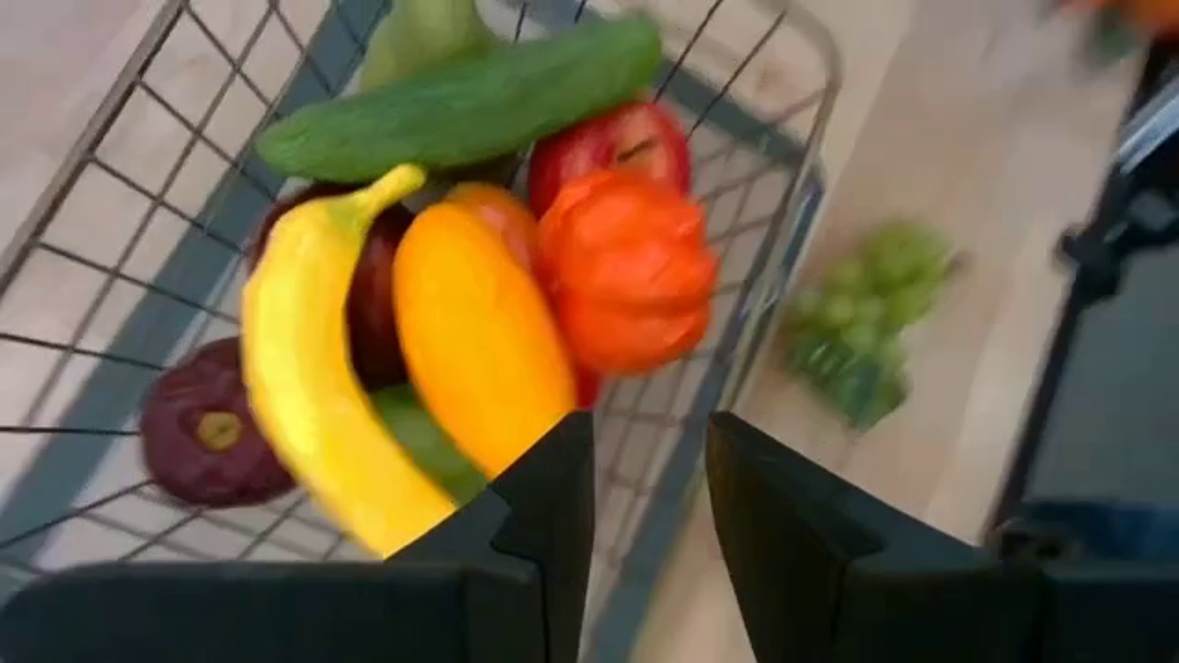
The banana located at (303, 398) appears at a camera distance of 19.2cm.
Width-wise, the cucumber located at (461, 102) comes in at 3.7cm.
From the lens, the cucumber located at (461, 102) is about 22.8cm away.
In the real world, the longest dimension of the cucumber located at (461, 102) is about 15.9cm.
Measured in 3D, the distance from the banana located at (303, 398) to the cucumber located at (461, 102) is 12.4cm.
